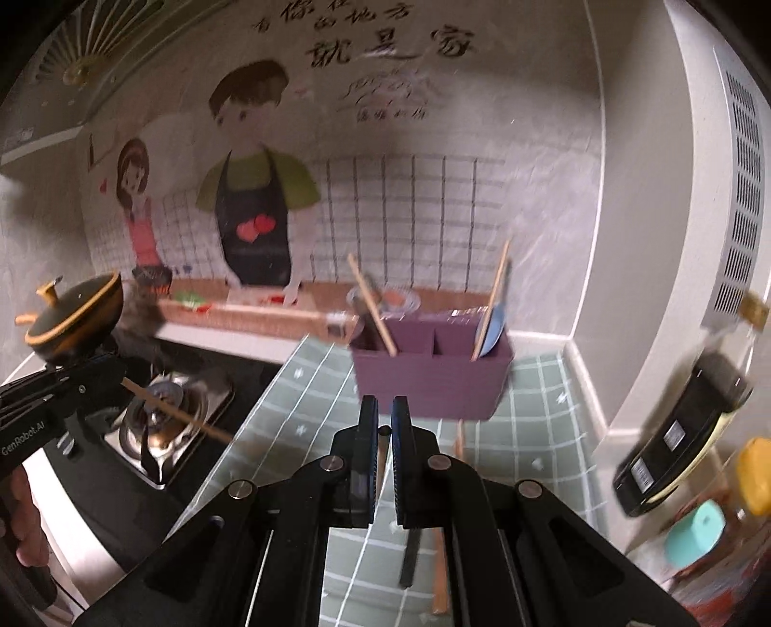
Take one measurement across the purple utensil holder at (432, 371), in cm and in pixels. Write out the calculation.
Real size ≈ 17.9 cm
Edges: (354, 366), (508, 368)
Size in pixels = √((508 − 354)² + (368 − 366)²) = 154 px
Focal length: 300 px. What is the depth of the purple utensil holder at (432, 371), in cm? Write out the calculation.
Depth = focal length × real size / size in pixels = 300 × 17.9 / 154 = 34.9 cm
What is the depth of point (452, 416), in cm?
36.6
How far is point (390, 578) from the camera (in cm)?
20.0
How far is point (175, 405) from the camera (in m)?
0.34
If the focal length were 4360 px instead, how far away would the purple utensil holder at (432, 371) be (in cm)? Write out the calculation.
Depth = focal length × real size / size in pixels = 4360 × 17.9 / 154 = 506.8 cm
